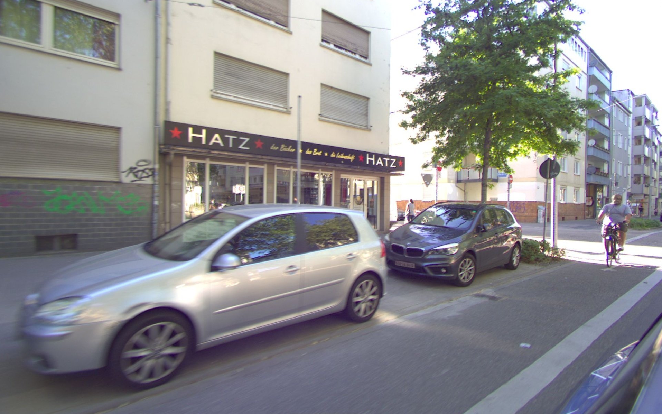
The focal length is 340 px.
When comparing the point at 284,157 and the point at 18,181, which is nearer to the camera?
the point at 18,181

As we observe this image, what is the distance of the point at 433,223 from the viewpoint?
7355 mm

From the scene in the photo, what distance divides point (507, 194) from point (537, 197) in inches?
91.7

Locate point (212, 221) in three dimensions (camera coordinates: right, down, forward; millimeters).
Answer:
(-1294, 148, 3716)

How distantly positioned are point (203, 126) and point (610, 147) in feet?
150

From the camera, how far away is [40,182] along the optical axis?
7.74m

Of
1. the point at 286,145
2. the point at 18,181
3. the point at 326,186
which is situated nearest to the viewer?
the point at 18,181

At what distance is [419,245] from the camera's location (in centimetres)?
659

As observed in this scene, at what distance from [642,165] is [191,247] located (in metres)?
67.0

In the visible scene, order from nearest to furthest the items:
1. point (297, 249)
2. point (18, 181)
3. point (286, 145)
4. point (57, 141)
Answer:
point (297, 249), point (18, 181), point (57, 141), point (286, 145)

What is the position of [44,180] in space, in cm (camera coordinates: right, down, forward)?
(-658, -58, 779)

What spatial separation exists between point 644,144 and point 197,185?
63.1 m

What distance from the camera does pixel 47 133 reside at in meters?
7.90

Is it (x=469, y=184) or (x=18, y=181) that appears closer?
(x=18, y=181)

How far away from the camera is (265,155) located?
11.4 meters

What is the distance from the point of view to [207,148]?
1020 centimetres

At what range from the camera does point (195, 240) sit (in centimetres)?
383

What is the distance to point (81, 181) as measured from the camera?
824 centimetres

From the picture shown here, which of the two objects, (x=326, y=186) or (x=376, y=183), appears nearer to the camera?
(x=326, y=186)

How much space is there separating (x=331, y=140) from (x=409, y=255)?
764 centimetres

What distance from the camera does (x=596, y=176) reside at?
3591cm

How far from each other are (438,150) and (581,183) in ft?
94.2

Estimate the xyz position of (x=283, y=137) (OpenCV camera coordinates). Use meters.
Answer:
(-1.63, -2.29, 11.72)
